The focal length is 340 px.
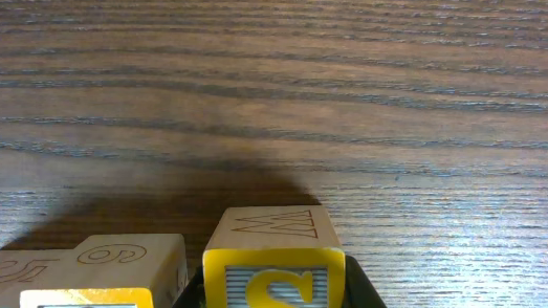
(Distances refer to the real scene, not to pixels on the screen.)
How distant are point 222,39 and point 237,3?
10mm

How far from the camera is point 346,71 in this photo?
9.7 centimetres

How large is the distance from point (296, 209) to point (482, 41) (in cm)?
7.1

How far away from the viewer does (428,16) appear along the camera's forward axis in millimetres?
95

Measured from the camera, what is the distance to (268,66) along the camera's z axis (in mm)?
97

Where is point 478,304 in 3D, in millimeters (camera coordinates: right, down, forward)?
(67, 49, 110)

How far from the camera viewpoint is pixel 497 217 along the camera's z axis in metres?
0.105

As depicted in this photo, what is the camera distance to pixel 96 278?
0.079m

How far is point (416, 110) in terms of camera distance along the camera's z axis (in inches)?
3.91

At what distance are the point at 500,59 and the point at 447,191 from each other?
0.040 m

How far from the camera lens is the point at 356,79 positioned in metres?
0.098

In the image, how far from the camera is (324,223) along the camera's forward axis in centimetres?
8.8

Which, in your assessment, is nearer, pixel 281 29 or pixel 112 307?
pixel 112 307

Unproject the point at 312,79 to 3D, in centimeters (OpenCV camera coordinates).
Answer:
(1.1, -2.1, 9.8)

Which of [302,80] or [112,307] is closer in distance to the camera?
[112,307]

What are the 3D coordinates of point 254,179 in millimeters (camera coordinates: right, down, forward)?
(-6, 8, 102)

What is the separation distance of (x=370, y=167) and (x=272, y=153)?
0.029m

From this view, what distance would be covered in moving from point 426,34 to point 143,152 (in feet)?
0.290

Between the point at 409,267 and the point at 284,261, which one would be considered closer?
the point at 284,261

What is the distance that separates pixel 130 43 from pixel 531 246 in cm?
13.6

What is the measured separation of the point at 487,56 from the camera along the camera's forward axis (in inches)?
3.83
